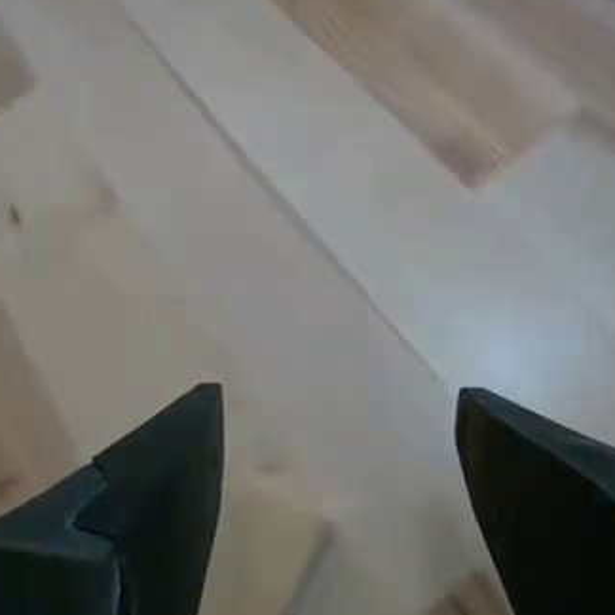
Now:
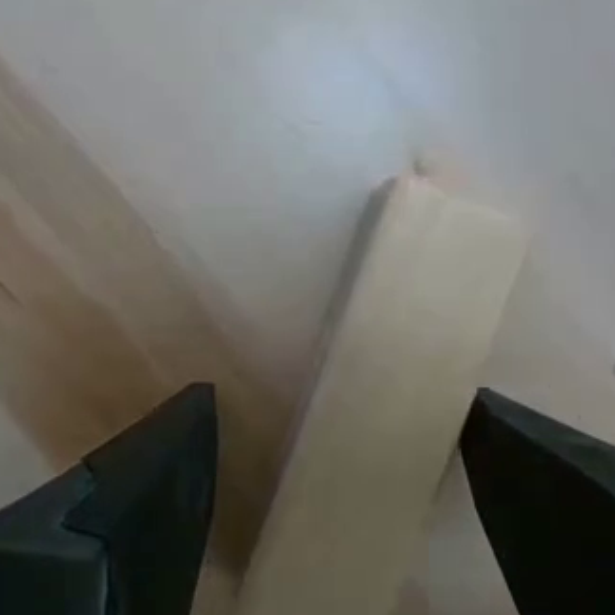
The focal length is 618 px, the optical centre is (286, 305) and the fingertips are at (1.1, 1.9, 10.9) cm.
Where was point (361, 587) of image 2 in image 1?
out of view
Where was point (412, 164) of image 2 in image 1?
[265, 465]
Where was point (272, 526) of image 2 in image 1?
out of view
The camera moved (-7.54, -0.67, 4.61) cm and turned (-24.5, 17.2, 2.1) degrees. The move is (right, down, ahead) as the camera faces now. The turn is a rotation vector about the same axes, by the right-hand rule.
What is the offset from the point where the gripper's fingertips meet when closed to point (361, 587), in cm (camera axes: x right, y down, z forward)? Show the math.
In image 1: out of view, so can't triangulate
Estimated depth ≈ 10.0 cm
Right of the camera = (x - centre x) × depth / focal length = (361 - 286) × 10.0 / 618 = 1.2 cm
Down from the camera = (y - centre y) × depth / focal length = (587 - 305) × 10.0 / 618 = 4.6 cm
From the fingertips = (right, down, depth) - fingertips = (1.2, 4.6, 10.0) - (1.1, 1.9, 10.9) = (0.1, 2.7, -0.9) cm
Between the fingers? no
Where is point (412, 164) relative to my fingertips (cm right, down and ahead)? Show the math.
In image 1: (265, 465)
Lens distortion: small
Corrected for the turn = (265, 465) rotated by (24.5, -17.2, -2.1) degrees = (72, 200)
Parallax in x = 72 - 412 = -340 px
Pixels from centre = 72 - 286 = -214 px
Depth = (focal length × move right - pixels from centre × move ahead) / parallax = (618 × (-7.54) - (-214) × 4.61) / (-340) = (-4659.72 - (-986.54)) / (-340) = -3673.18 / (-340) = 10.8 cm
Right of the camera = (x - centre x) × depth / focal length = (412 - 286) × 10.8 / 618 = 2.2 cm
Down from the camera = (y - centre y) × depth / focal length = (164 - 305) × 10.8 / 618 = -2.5 cm
From the fingertips = (right, down, depth) - fingertips = (2.2, -2.5, 10.8) - (1.1, 1.9, 10.9) = (1.1, -4.4, -0.1) cm
Between the fingers? no
